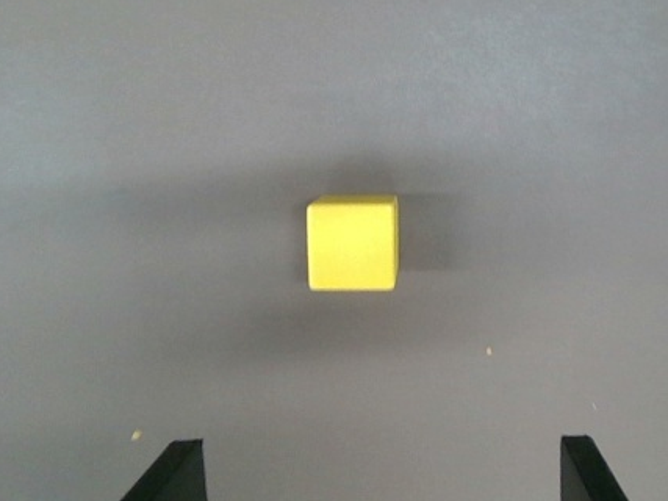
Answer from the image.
Input: To get my fingers lined up with the yellow block, which way and how far do I move sideways (centimetres)? Answer in a sentence.
Output: Seen from the wrist camera, the yellow block is offset from the fingertips by 2.8 centimetres to the left.
Input: Forward distance along the gripper's axis, fingertips to the yellow block (centimetres)? Answer in a sentence.
Output: The approach depth from the fingertips to the yellow block is about 18.4 centimetres.
